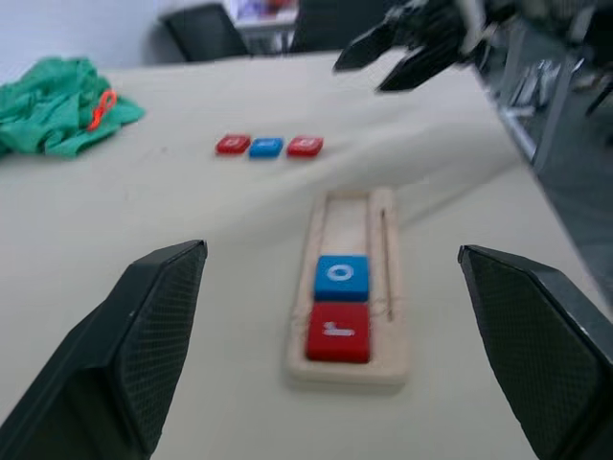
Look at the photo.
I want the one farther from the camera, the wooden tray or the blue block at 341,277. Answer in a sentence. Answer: Of the pair the wooden tray and the blue block at 341,277, the one farther out is the wooden tray.
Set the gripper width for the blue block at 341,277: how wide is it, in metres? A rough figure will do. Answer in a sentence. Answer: The span of the blue block at 341,277 from edge to edge is 0.03 metres.
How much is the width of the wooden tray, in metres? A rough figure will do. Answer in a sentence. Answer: From the image, the width of the wooden tray is estimated at 0.06 metres.
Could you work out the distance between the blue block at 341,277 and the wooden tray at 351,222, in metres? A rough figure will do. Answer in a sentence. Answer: The distance separating the blue block at 341,277 and the wooden tray at 351,222 is roughly 0.06 metres.
